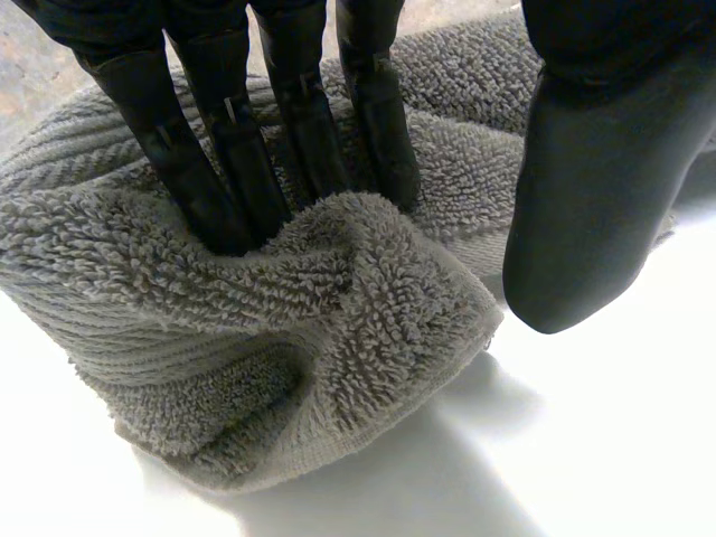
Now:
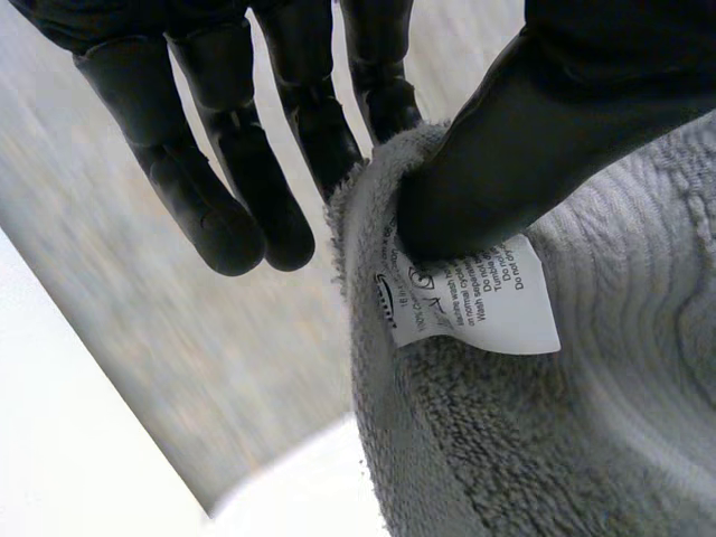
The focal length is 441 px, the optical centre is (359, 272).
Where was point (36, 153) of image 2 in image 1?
out of view
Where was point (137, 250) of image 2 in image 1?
out of view
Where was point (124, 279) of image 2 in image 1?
out of view
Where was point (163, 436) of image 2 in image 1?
out of view
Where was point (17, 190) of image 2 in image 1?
out of view
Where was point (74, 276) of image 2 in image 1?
out of view
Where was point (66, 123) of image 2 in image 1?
out of view
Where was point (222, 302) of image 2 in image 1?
out of view
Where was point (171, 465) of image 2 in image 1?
out of view
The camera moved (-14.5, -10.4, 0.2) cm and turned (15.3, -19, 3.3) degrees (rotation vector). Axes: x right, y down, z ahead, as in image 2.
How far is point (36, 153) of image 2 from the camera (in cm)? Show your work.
Match in image 1: out of view, so can't triangulate
Depth: about 54.5 cm
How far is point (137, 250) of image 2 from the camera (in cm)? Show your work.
Match in image 1: out of view, so can't triangulate
Depth: about 57.5 cm
